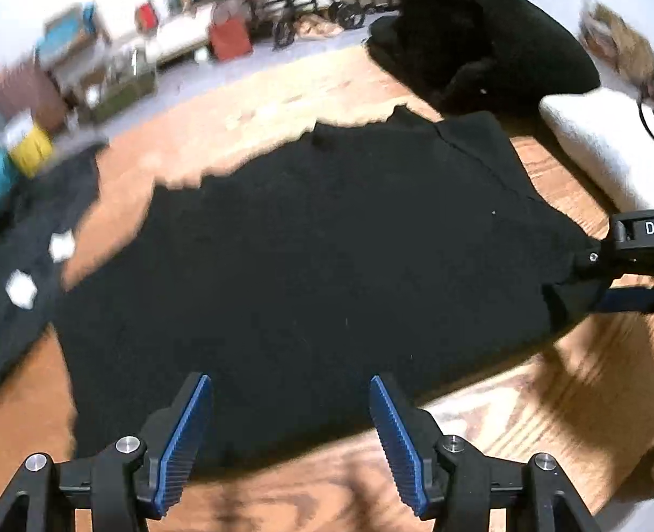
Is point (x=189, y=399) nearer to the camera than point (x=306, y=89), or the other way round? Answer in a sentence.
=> Of point (x=306, y=89) and point (x=189, y=399), the one in front from the camera's view is point (x=189, y=399).
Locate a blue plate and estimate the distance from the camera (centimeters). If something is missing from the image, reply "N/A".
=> N/A
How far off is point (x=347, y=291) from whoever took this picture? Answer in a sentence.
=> The z-distance from the camera to point (x=347, y=291) is 20.9 centimeters.
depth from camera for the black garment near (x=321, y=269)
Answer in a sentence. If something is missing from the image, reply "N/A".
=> The depth of the black garment near (x=321, y=269) is 22.1 centimeters.
